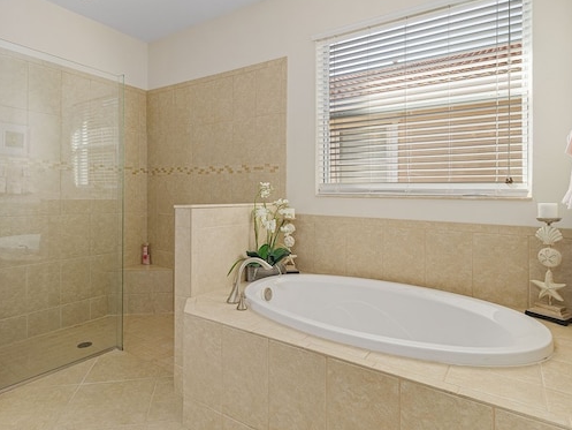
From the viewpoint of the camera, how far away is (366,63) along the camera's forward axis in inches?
95.7

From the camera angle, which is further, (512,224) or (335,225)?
(335,225)

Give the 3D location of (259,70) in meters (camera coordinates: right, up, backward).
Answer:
(-0.20, 1.09, -2.81)

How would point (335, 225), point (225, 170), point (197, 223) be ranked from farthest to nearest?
point (225, 170) → point (335, 225) → point (197, 223)

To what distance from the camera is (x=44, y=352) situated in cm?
229

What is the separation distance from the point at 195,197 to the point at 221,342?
1868 mm

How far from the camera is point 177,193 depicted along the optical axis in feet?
11.2

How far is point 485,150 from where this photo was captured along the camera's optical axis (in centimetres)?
207

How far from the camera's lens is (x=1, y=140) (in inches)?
81.2

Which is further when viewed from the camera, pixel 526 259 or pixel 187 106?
pixel 187 106

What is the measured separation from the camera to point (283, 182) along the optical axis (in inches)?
107

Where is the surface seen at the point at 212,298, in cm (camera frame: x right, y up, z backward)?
(-39, -44, -198)

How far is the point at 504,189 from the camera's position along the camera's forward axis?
201 centimetres

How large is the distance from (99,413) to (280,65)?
94.8 inches

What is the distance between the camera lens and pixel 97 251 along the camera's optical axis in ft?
8.49

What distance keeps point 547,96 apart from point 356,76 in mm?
1056

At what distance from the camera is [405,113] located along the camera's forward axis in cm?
230

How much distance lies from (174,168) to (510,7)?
8.89 ft

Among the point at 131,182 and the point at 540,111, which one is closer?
the point at 540,111

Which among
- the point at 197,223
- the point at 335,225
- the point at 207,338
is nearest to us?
the point at 207,338

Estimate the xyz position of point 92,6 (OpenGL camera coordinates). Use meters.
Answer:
(-1.52, 1.64, -2.84)

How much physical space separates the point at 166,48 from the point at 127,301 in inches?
92.7

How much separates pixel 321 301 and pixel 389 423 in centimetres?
109
